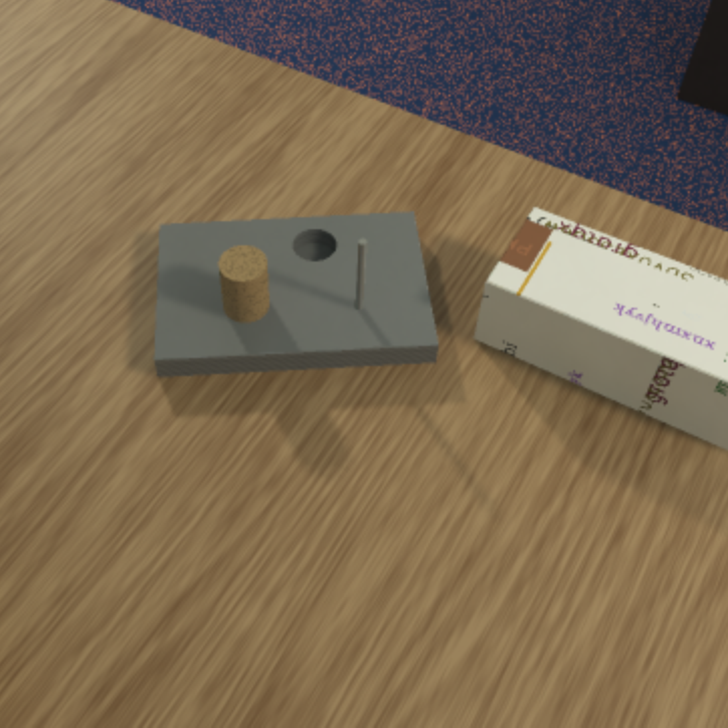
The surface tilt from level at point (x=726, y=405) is 90°.
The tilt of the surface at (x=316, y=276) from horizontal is 0°.
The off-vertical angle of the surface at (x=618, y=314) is 90°.
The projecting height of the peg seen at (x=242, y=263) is 3 centimeters.
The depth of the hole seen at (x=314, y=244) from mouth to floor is 1 centimeter.
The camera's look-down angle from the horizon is 53°.
